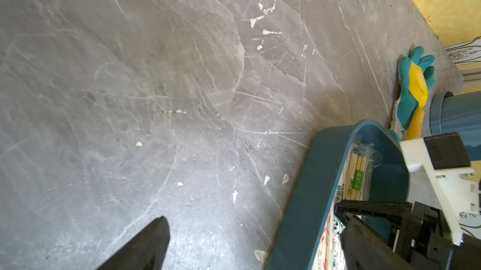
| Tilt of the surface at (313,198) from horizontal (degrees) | 79 |
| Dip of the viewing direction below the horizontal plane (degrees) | 63 |
